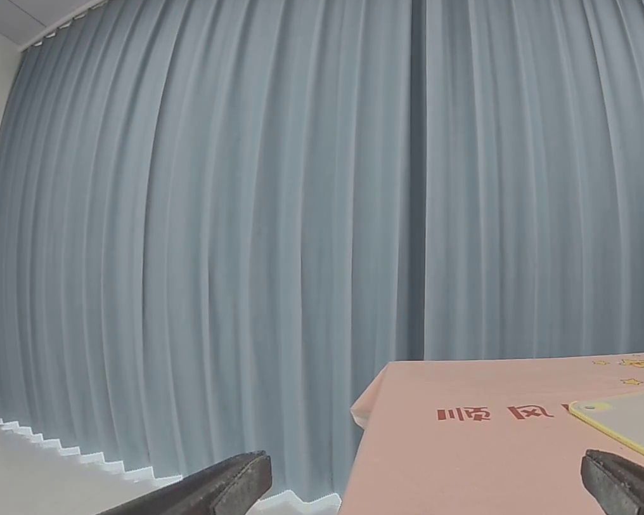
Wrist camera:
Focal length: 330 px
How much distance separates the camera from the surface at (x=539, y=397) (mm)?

363 millimetres

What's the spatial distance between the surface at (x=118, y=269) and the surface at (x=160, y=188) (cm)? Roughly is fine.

41 centimetres

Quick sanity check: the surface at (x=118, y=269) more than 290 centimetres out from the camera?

no

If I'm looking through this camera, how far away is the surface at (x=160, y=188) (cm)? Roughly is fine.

146 centimetres

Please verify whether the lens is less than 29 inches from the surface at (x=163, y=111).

no

